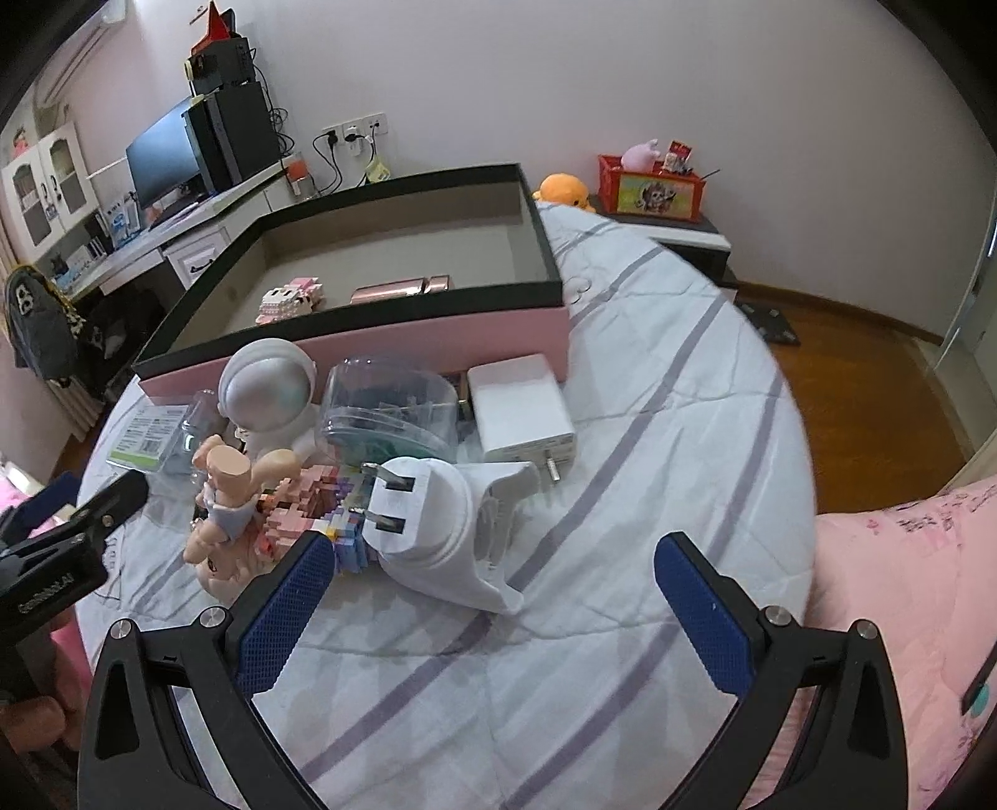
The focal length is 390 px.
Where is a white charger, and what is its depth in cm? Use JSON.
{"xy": [521, 412], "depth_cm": 16.2}
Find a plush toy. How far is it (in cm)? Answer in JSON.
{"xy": [639, 159], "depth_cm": 91.7}
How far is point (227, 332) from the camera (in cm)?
26.9
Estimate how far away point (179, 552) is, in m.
0.15
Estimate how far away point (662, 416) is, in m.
0.17
